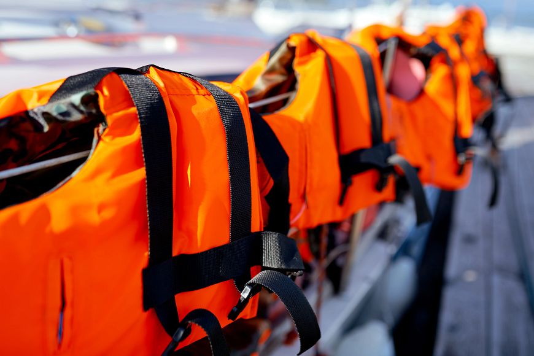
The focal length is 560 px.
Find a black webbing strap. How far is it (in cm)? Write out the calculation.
Pixel: (151, 163)
Edges: (120, 69), (175, 329)
Span in pixels = sqrt((175 - 120)**2 + (329 - 69)**2) = 266 px
Physical span ~ 36.5 cm
Distance from the camera = focal length * physical span / span in pixels = 560 * 36.5 / 266 = 76.8 cm
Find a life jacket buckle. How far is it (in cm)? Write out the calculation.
Pixel: (243, 300)
Edges: (229, 318), (256, 284)
Span in pixels = sqrt((256 - 229)**2 + (318 - 284)**2) = 43 px
Physical span ~ 6.5 cm
Distance from the camera = focal length * physical span / span in pixels = 560 * 6.5 / 43 = 84.7 cm
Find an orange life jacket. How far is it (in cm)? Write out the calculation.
Pixel: (326, 127)
Edges: (294, 35), (355, 210)
Span in pixels = sqrt((355 - 294)**2 + (210 - 35)**2) = 185 px
Physical span ~ 38.0 cm
Distance from the camera = focal length * physical span / span in pixels = 560 * 38.0 / 185 = 115.0 cm
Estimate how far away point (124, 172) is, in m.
0.772
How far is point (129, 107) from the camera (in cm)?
78.1
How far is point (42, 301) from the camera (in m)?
0.701
